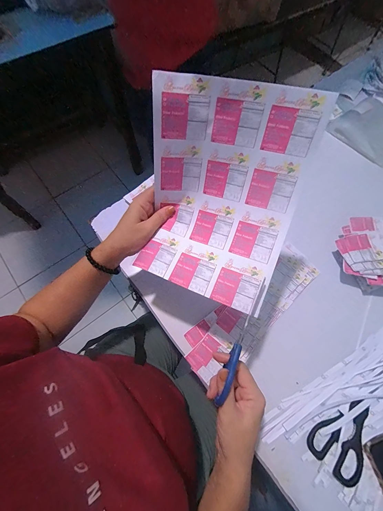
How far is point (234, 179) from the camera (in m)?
0.23
